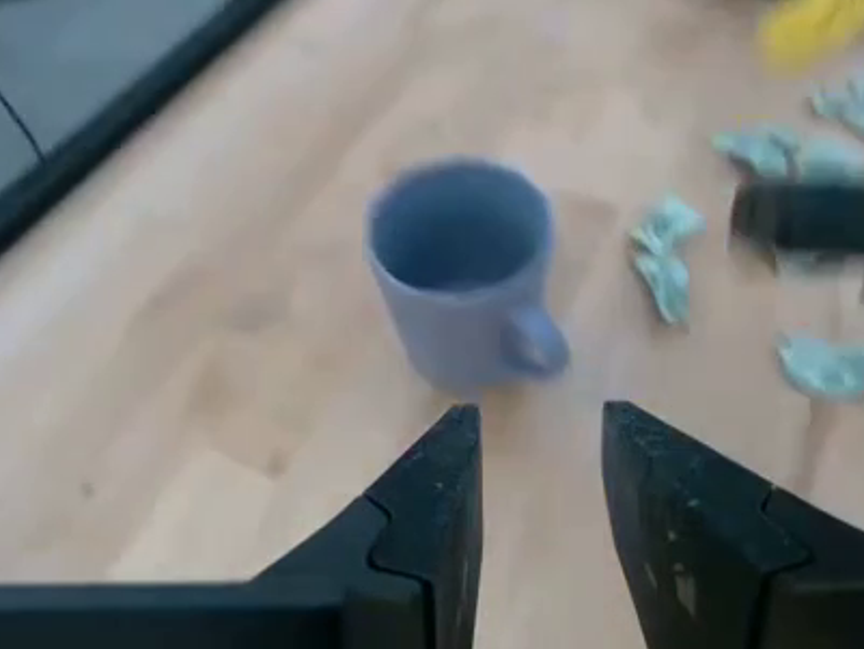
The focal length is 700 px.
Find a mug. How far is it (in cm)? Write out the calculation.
Location: (457, 233)
Edges: (442, 159), (492, 385)
Size in the image = √((492 - 442)² + (385 - 159)²) = 231 px
Physical size ≈ 11.9 cm
Distance = focal length · physical size / size in the image = 700 · 11.9 / 231 = 36.1 cm
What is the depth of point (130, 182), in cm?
49.1
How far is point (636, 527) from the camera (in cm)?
8.9
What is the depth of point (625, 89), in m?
0.527
